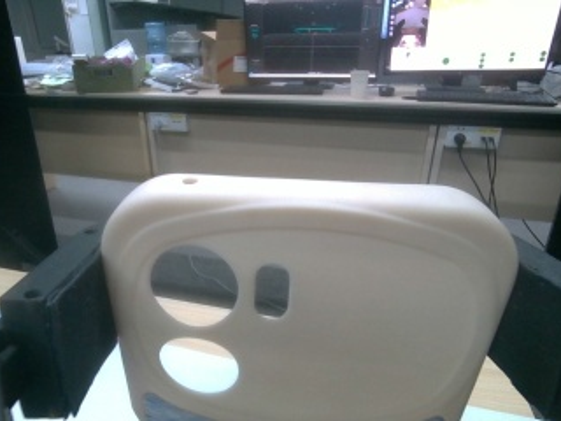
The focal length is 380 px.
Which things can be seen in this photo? A pale phone case, dark gripper jaws, two monitors, a keyboard, a cup, a cardboard box, power sockets and cables are in view.
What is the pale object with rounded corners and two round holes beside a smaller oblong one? It looks like a phone case.
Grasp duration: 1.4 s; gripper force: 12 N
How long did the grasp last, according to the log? 1.4 seconds
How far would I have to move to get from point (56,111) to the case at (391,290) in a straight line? Approx. 200 cm.
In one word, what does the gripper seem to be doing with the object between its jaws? Holding
